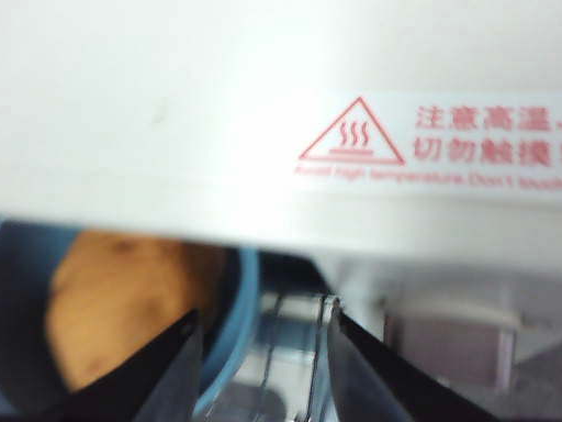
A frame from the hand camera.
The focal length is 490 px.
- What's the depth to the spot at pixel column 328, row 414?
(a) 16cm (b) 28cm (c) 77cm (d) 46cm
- (b)
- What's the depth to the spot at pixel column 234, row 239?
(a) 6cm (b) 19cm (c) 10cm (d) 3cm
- (c)
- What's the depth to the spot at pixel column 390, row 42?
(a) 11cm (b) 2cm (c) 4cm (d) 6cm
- (a)
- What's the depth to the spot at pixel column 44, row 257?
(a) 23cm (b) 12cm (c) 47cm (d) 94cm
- (a)
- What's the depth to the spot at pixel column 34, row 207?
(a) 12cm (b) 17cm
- (a)
